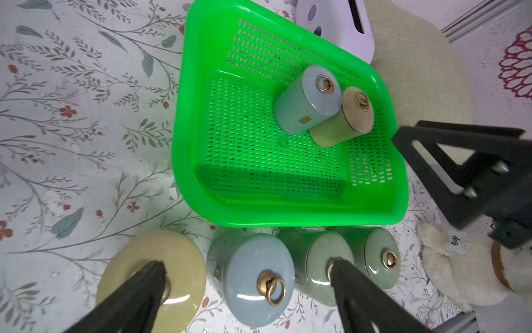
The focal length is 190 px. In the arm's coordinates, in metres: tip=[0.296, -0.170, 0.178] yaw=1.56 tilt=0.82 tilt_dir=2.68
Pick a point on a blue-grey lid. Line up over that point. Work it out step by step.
Blue-grey lid: pixel (259, 276)
Going straight down, the gripper lands at: (198, 237)
Gap right in the image ≈ 0.043 m
Gap up in the image ≈ -0.028 m
Image right, in the arm's axes = (cos(yaw), sin(yaw)) = (cos(1.56), sin(1.56)) = (0.011, 1.000)
Image up, in the arm's axes = (-sin(yaw), cos(yaw)) = (-1.000, 0.011)
Move = gap right × image right + gap up × image up = 0.043 × (0.011, 1.000) + (-0.028) × (-1.000, 0.011) = (0.028, 0.043) m
New position = tip + move = (0.296, -0.170) + (0.028, 0.043) = (0.324, -0.127) m
Distance to move = √(0.028² + 0.043²) = 0.051 m
Lined up before the move (within 0.02 m)? 0.051 ≥ 0.02, so no
